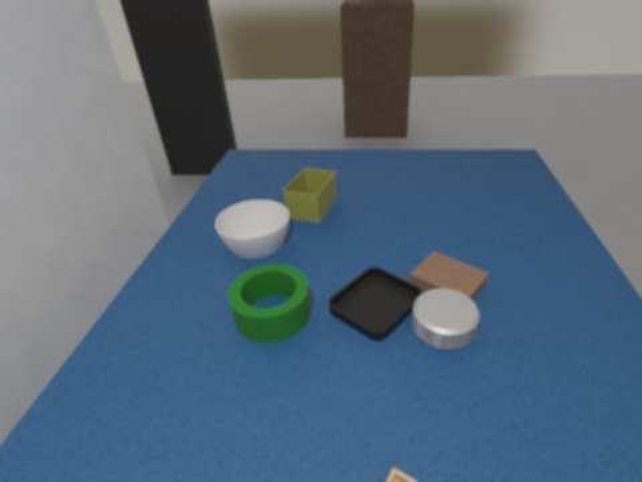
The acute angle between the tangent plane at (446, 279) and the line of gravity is 90°.
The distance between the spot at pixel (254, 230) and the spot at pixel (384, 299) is 29.6 centimetres.
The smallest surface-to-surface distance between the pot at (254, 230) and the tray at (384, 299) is 15.2 centimetres.
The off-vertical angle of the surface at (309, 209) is 0°.
